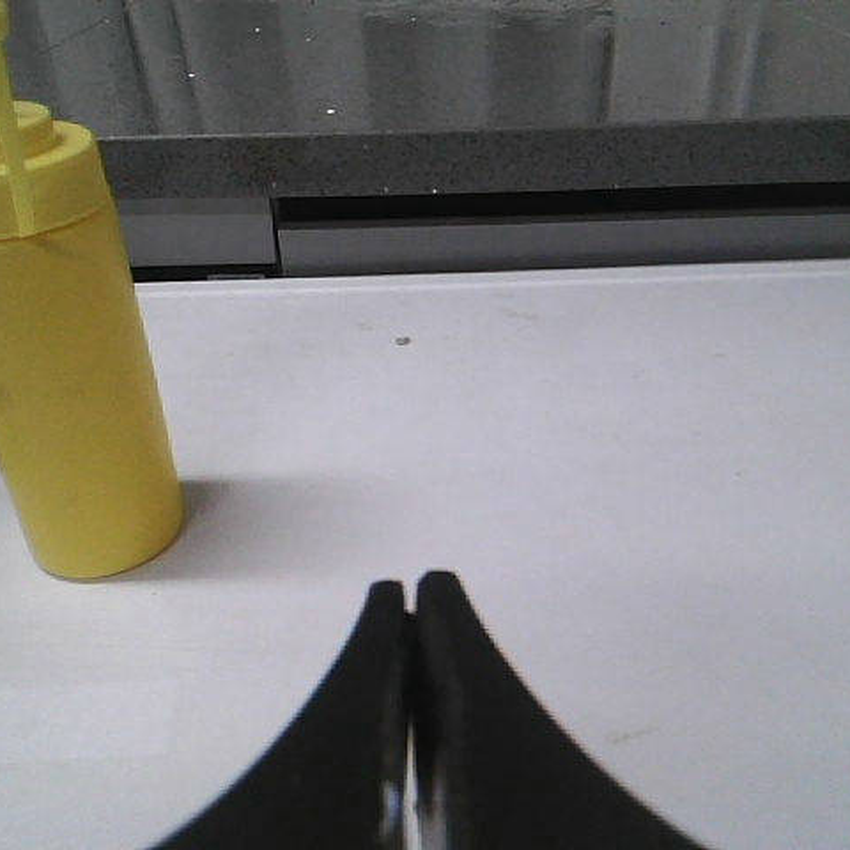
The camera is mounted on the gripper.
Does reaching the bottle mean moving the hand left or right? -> left
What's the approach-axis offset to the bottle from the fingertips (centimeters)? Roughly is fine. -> 18
